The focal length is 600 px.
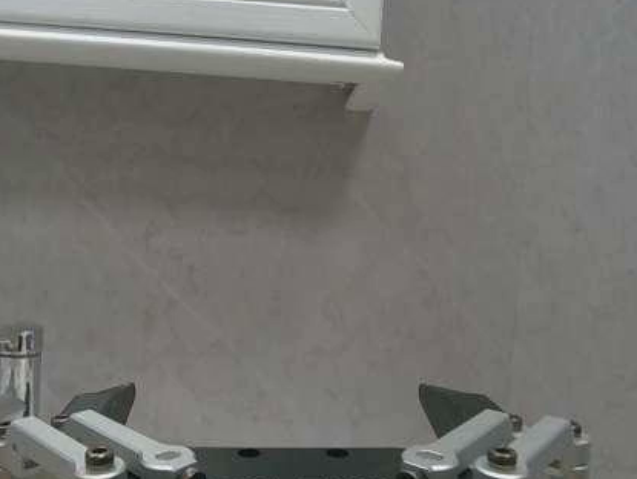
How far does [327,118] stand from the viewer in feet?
2.065

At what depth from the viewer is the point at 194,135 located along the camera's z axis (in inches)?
24.11

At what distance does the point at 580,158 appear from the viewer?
2.161ft

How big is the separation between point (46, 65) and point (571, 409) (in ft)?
2.134

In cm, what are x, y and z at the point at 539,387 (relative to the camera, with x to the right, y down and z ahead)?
(22.7, 15.4, 64.4)

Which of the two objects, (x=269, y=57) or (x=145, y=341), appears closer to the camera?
(x=269, y=57)

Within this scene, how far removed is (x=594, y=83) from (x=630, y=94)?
3.9 centimetres

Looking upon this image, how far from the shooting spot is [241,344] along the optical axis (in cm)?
61.1

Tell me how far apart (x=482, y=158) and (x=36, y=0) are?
454 millimetres

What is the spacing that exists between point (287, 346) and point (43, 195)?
0.296 meters

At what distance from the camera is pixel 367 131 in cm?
63.4

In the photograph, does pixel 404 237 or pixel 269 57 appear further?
pixel 404 237

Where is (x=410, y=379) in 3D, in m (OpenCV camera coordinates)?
(0.094, 0.146, 0.632)

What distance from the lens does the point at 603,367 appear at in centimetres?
65.2

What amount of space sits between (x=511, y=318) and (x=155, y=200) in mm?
388

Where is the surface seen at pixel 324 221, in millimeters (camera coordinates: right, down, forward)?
(5, -18, 625)

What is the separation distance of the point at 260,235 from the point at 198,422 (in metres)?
0.203

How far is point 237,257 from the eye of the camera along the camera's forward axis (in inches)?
24.15

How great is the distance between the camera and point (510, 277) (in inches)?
25.41

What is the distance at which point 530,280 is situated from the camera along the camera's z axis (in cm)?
64.8
